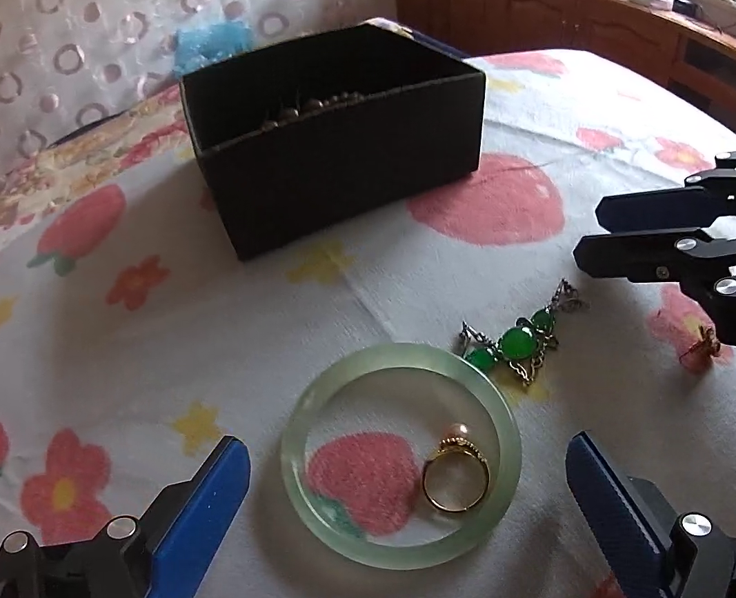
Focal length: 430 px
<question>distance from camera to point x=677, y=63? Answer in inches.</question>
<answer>About 33.1 in</answer>
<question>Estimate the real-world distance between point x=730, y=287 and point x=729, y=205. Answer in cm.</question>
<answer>About 7.3 cm</answer>
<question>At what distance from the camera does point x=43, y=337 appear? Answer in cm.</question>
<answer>About 17.1 cm</answer>
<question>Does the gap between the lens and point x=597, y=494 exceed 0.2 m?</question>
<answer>Nope</answer>
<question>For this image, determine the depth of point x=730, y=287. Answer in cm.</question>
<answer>About 8.2 cm</answer>
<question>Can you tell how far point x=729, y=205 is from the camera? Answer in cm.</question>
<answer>About 12.3 cm</answer>
